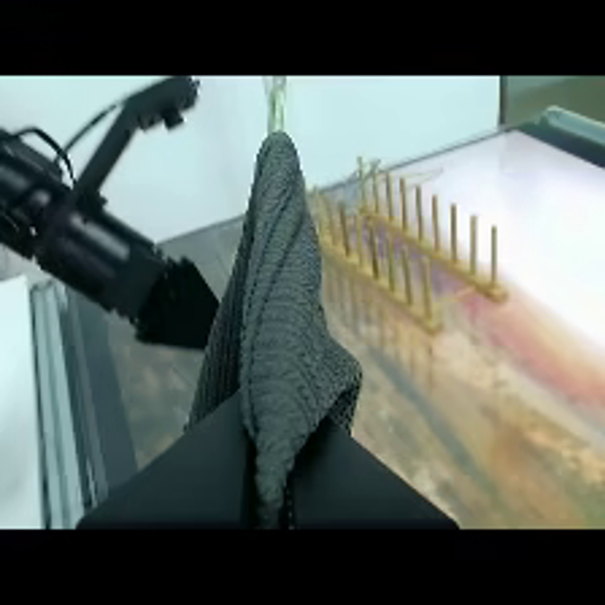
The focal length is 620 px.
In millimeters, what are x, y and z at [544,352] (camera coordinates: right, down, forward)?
(330, 20, 726)

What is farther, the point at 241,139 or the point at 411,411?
the point at 241,139

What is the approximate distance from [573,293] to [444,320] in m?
0.17

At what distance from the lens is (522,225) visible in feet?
3.17

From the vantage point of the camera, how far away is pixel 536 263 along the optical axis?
877 millimetres

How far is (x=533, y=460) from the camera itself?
60.6cm

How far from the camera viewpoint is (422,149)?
128.4 cm

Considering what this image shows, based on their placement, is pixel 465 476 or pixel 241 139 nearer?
pixel 465 476

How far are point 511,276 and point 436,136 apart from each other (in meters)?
0.52

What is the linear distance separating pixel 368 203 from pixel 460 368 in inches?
19.08

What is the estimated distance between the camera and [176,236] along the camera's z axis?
1.20m

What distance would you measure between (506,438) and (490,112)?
88.3cm

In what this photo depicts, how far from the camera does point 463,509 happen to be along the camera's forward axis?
57.8 centimetres

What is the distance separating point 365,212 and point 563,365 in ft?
1.64

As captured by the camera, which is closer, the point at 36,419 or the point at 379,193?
the point at 36,419

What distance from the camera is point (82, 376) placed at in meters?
0.87

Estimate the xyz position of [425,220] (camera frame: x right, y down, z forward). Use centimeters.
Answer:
(27.4, -19.4, 104.2)

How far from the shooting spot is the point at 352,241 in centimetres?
103.3

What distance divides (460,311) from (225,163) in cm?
59.5

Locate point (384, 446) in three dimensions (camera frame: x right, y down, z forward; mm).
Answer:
(130, 119, 659)

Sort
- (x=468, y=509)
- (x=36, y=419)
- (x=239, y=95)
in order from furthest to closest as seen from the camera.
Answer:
(x=239, y=95) → (x=36, y=419) → (x=468, y=509)

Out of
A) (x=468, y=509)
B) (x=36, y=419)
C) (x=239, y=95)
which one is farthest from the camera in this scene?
(x=239, y=95)

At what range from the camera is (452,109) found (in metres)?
1.25
